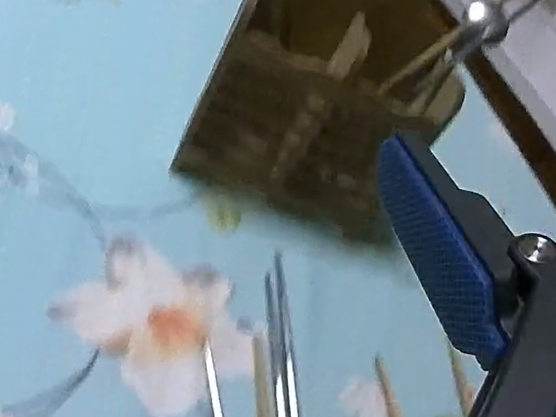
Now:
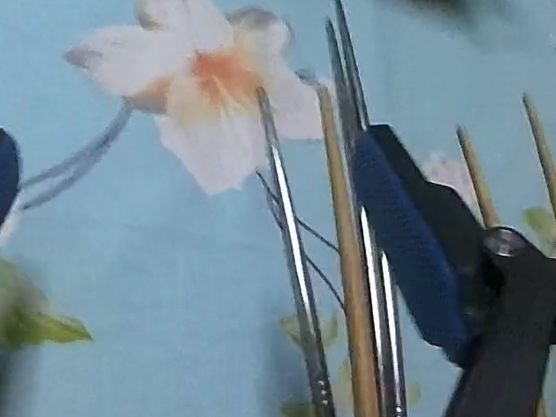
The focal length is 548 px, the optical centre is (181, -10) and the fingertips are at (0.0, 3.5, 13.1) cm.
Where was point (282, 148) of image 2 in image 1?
[219, 385]
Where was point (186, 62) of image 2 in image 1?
[144, 315]
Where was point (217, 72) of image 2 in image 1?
[169, 323]
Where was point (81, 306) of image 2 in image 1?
out of view
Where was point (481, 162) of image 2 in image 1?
[394, 382]
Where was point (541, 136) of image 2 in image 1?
[457, 353]
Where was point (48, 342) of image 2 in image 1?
out of view
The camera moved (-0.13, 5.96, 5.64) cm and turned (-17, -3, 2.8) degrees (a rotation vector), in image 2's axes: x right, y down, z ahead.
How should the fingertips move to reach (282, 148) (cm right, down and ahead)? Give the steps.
Same point in image 1: (219, 385)
Lens distortion: too large to triangulate
Depth by eye ~ 21.3 cm
Right of the camera ~ 4.1 cm
Down from the camera ~ 6.4 cm
Offset = (right, down, depth) - fingertips = (4.1, 6.4, 21.3) - (0.0, 3.5, 13.1) = (4.1, 2.9, 8.2) cm
Would closing now pinch that exact spot? no
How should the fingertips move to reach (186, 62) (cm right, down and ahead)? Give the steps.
Same point in image 1: (144, 315)
Lens distortion: too large to triangulate
Depth by eye ~ 22.9 cm
Right of the camera = (x - centre x) * depth / focal length = (186 - 181) * 22.9 / 548 = 0.2 cm
Down from the camera = (y - centre y) * depth / focal length = (62 - (-10)) * 22.9 / 548 = 3.0 cm
Offset = (right, down, depth) - fingertips = (0.2, 3.0, 22.9) - (0.0, 3.5, 13.1) = (0.2, -0.5, 9.8) cm
Would closing now pinch that exact spot? no
